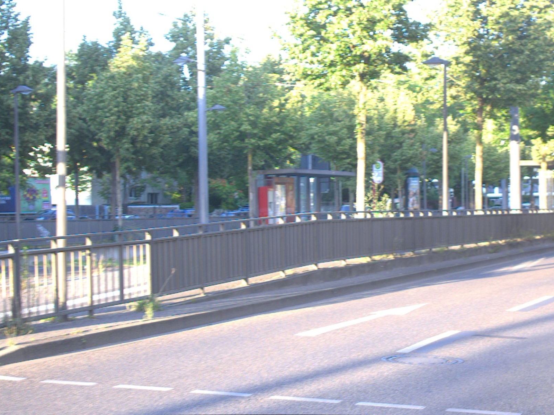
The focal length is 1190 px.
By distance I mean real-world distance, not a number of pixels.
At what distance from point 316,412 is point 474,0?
24640mm

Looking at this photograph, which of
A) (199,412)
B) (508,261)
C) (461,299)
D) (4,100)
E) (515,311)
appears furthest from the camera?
(4,100)

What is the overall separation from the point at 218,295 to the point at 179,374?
5.75m

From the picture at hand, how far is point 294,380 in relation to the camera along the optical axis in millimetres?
10365

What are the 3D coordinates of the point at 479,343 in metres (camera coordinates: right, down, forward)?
(2.21, 1.48, 13.00)

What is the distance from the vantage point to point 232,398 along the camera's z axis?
941cm

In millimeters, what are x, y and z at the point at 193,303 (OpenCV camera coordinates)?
(-1096, 1254, 15586)

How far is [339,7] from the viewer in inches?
984

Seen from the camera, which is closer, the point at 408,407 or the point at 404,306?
the point at 408,407

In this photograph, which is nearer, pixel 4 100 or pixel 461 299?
pixel 461 299

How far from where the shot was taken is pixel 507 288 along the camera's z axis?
2173cm

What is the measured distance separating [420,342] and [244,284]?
4.92 meters

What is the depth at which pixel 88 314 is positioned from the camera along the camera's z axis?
1326 cm

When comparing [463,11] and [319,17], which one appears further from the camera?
[463,11]

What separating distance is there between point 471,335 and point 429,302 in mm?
4553

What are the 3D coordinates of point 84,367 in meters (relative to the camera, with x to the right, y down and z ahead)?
(-1.79, 1.48, 11.01)

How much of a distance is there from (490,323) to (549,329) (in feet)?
2.56

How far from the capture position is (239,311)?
15.3 m

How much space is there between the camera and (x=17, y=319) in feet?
40.0

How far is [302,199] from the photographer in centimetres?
5116

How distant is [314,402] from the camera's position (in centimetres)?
925

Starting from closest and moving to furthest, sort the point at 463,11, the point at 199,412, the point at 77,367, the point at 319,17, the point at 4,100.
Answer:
the point at 199,412, the point at 77,367, the point at 319,17, the point at 463,11, the point at 4,100

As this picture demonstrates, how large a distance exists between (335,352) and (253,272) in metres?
5.27
